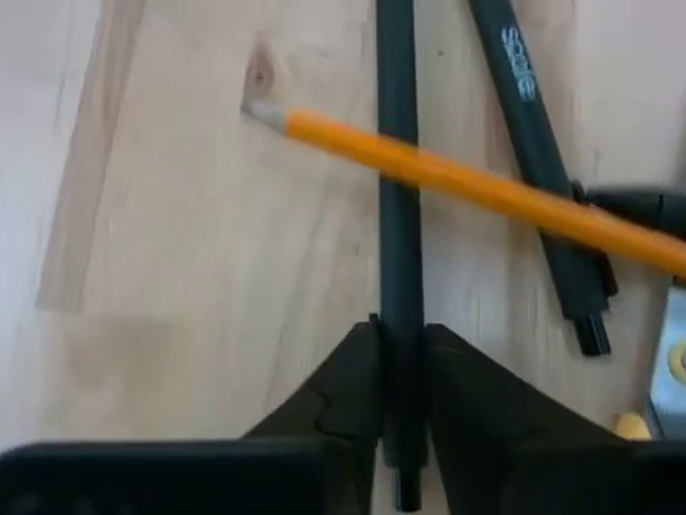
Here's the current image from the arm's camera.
How far apart, point to point, are pixel (48,199) and the orange pencil at pixel (499,194)?
about 10.3 cm

How far apart, point to point, are pixel (201,61) and the thin black pen at pixel (401,237)?
about 6.6 cm

How far apart, point to point, are pixel (65,212) and pixel (428,28)?
about 9.9 cm

How far apart, point to point, are pixel (144,381) and pixel (196,215)?
about 4.0 cm

What distance is the orange pencil at pixel (499,194) from the camera at?
about 9.2 cm

